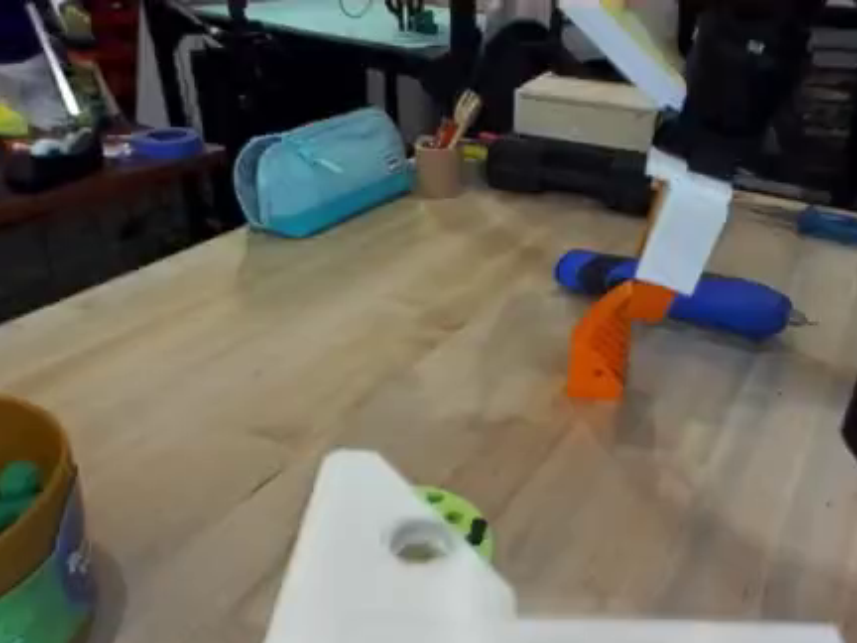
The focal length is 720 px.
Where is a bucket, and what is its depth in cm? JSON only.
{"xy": [4, 594], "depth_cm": 27.5}
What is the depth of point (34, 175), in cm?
114.9
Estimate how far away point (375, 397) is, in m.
0.518
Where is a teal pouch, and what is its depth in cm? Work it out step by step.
Position in the image: (324, 169)
Opposite edges: (308, 124), (335, 222)
Size in the image = √((335 − 308)² + (222 − 124)²) = 102 px
Physical size ≈ 10.3 cm
Distance from the camera = focal length × physical size / size in the image = 720 × 10.3 / 102 = 72.7 cm
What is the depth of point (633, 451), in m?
0.475
